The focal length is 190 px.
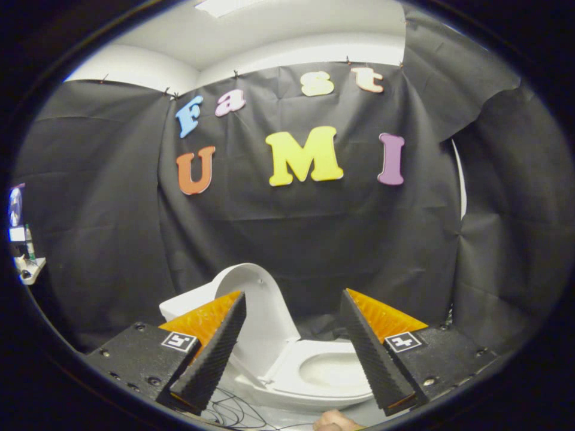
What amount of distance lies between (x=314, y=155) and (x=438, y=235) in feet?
2.531

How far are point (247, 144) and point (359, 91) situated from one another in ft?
2.325

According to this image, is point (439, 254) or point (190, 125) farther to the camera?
point (190, 125)

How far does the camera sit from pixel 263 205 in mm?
999

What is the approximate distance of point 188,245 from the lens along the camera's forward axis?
1108mm

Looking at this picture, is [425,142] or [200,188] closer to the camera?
[425,142]

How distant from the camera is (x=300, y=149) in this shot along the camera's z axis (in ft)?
2.950

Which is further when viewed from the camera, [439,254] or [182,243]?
[182,243]

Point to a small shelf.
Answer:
[28,266]

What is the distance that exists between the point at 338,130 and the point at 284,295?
108.3 cm

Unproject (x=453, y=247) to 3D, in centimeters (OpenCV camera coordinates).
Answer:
(80.3, 17.7, 66.4)

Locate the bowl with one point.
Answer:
(330, 372)

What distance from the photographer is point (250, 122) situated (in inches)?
37.03

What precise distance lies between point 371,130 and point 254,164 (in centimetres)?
64.0

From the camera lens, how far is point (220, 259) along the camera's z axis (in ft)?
3.535

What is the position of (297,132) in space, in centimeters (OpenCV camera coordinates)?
(4.8, -48.2, 89.4)

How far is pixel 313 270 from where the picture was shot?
1001mm

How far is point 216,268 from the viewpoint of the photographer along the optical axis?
1078 mm

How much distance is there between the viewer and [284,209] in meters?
0.978
